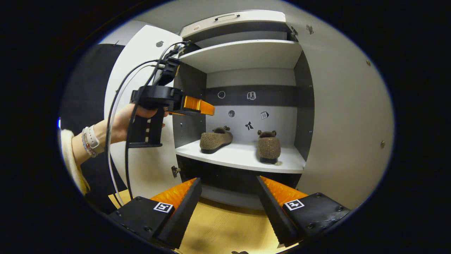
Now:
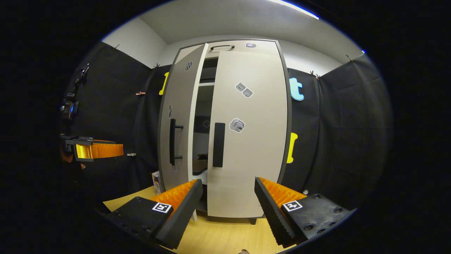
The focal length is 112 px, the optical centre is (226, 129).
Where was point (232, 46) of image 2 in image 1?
[238, 15]
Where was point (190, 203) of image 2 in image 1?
on the gripper
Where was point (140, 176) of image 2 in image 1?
hidden
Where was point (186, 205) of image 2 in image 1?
on the gripper
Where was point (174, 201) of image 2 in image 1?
on the gripper
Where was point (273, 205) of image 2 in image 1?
on the gripper
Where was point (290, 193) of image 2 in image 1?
on the gripper
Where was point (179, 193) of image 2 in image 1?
on the gripper
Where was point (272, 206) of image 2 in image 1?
on the gripper
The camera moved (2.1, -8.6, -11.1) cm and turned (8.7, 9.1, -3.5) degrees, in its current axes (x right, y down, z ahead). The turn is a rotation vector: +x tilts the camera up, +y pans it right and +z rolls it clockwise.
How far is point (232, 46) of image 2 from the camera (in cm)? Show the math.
Match in image 1: (238, 15)
Lens distortion: too large to triangulate
Estimated depth ≈ 42.5 cm
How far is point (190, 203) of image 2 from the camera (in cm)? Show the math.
Match in image 1: it moves with the camera, so can't triangulate
Estimated depth ≈ 8.9 cm
